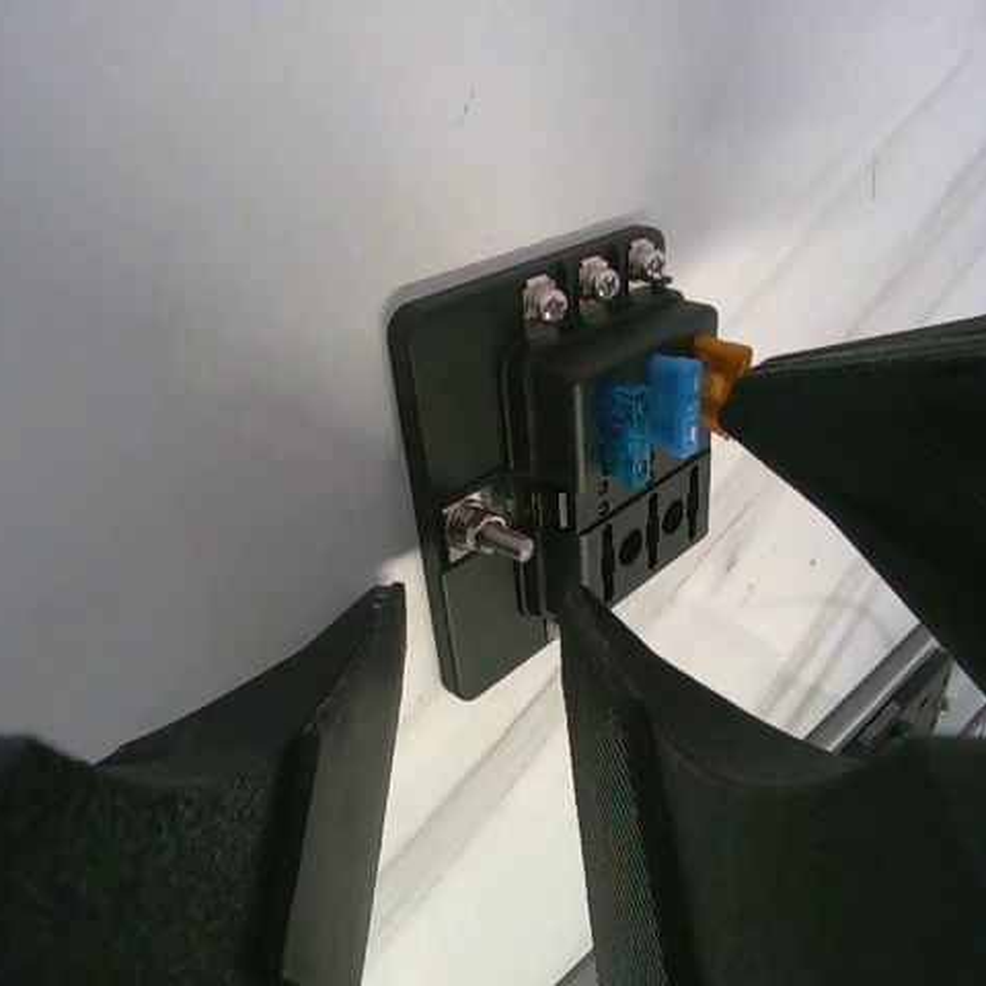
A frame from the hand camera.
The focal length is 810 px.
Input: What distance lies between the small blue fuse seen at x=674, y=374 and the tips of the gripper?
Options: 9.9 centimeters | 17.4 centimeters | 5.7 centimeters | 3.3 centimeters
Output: 5.7 centimeters
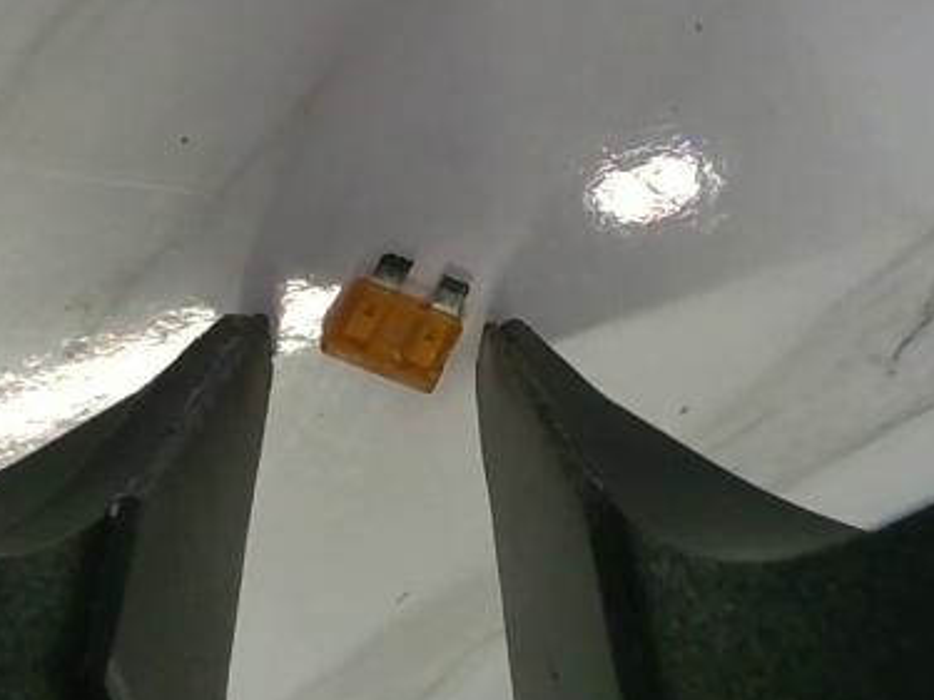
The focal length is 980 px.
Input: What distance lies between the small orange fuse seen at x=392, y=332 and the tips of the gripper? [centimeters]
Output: 0.6 centimeters.
